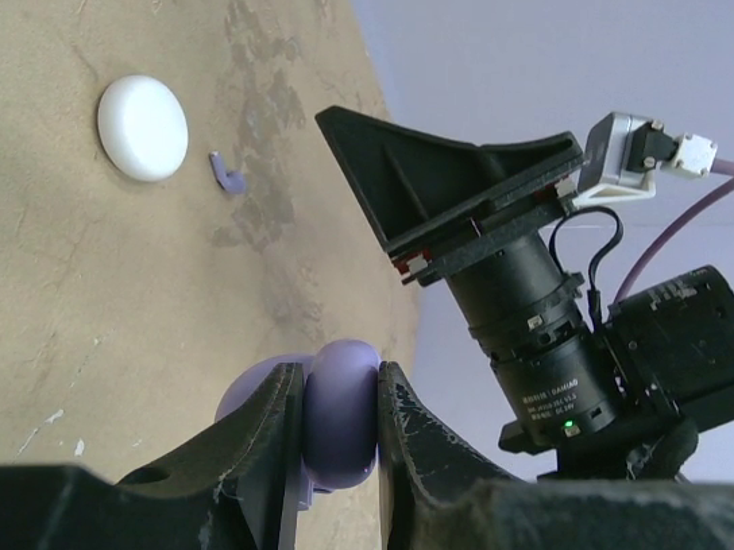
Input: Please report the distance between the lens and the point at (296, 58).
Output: 44 cm.
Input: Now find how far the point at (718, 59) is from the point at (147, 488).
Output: 73 cm.
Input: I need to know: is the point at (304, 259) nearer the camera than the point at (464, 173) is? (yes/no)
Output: No.
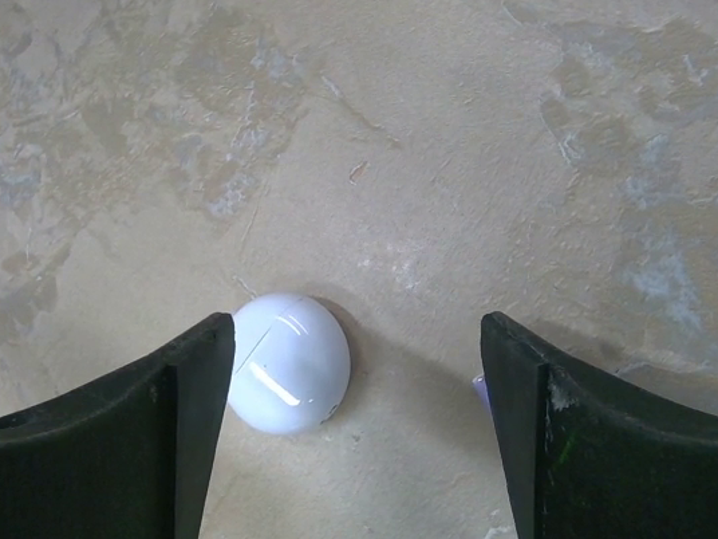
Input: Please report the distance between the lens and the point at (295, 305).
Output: 18 cm.
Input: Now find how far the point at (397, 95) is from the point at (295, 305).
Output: 8 cm.
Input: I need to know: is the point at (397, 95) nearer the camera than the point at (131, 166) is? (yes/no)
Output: Yes.
